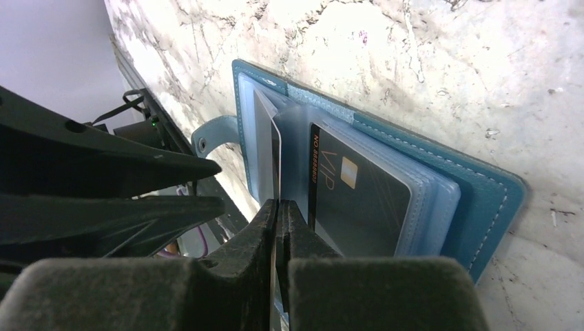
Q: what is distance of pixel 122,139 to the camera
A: 6.6 inches
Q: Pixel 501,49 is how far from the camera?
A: 2.8 inches
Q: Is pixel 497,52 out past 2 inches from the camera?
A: yes
